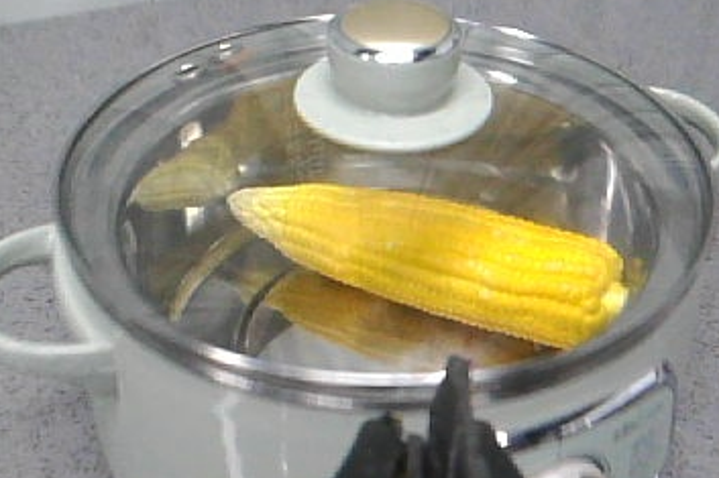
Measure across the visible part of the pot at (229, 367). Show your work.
Physical size: about 23.8 cm
Edge pixels: (22, 231), (685, 364)
Size in the image = sqrt((685 - 22)^2 + (364 - 231)^2) = 676 px
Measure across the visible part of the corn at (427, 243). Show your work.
Physical size: about 4.4 cm
Edge pixels: (411, 307), (440, 199)
Size in the image = sqrt((440 - 411)^2 + (307 - 199)^2) = 112 px
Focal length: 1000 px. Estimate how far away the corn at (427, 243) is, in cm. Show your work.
Depth = focal length * physical size / size in the image = 1000 * 4.4 / 112 = 39.3 cm
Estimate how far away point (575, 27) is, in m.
0.764
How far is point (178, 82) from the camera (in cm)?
40.5
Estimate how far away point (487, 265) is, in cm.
37.1
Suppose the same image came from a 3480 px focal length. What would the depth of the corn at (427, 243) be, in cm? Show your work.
Depth = focal length * physical size / size in the image = 3480 * 4.4 / 112 = 136.7 cm
